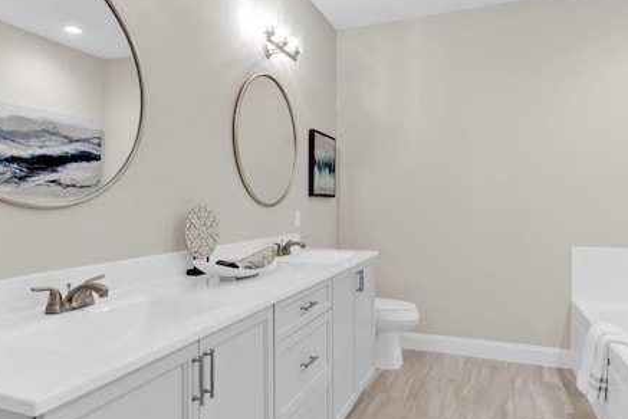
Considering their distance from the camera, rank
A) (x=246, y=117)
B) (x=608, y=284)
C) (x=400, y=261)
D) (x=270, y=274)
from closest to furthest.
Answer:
(x=270, y=274) < (x=246, y=117) < (x=608, y=284) < (x=400, y=261)

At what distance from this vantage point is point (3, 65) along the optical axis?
124 cm

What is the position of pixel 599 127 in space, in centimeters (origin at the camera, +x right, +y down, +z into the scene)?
(201, -58, 313)

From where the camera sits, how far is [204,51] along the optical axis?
2072 mm

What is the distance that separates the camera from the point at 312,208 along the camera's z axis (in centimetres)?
334

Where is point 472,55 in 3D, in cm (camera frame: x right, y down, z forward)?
(123, -120, 346)

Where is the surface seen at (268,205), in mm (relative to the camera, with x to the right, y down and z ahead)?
(-277, -28, 2661)

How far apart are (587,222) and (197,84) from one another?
9.24ft

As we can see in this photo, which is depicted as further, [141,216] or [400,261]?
[400,261]

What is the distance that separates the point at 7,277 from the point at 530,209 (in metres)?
3.23

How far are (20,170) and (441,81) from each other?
3.08 metres

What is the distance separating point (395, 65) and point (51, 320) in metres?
3.22

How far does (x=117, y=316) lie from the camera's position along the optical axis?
4.48 feet

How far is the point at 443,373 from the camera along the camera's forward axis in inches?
123

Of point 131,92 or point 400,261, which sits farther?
point 400,261

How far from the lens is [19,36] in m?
1.28

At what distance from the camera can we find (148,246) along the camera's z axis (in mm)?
1740

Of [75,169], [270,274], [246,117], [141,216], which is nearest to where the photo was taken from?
[75,169]

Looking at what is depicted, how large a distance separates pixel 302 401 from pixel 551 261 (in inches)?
91.5

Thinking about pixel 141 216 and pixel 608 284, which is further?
pixel 608 284

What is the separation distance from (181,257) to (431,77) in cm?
259

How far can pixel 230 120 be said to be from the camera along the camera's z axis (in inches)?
90.2

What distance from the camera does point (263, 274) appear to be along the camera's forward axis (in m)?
2.03
